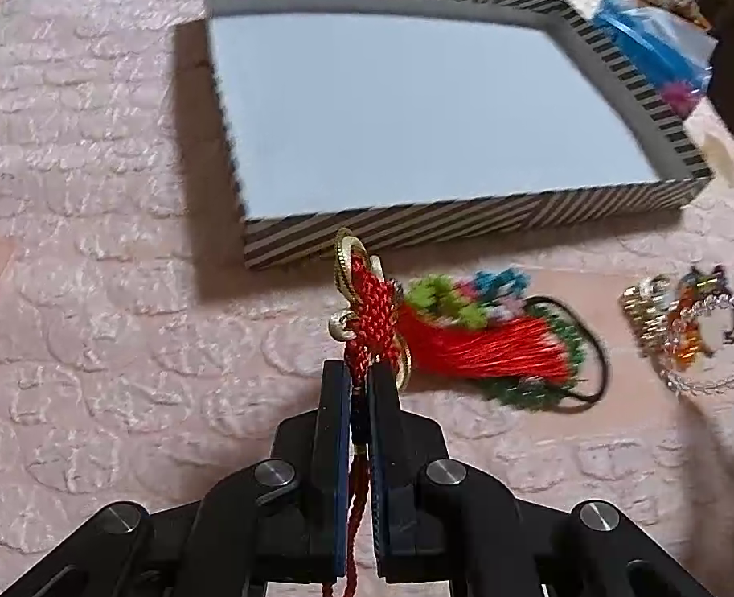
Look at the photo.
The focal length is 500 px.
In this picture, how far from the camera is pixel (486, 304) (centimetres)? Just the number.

22.7

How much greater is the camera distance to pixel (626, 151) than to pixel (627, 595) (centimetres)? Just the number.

28.4

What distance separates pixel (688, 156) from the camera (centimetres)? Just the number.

31.0

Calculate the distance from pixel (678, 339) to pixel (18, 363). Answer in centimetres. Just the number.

34.3

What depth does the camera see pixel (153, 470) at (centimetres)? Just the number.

17.0

